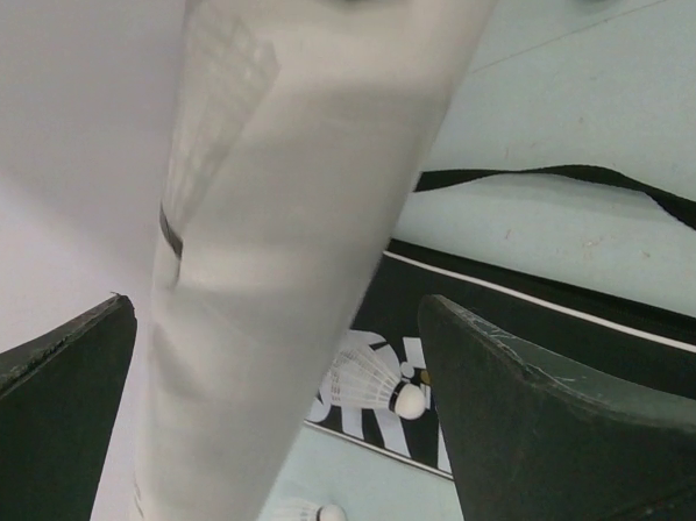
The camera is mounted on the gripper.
**Relative to the bag near (688, 361), is steering to the left a move toward or away from it?**
away from

**A stop to keep the white shuttlecock near (367, 384) from being dragged toward the gripper should go on which side of the white shuttlecock near (367, 384), left or right, in the camera's view?**
left

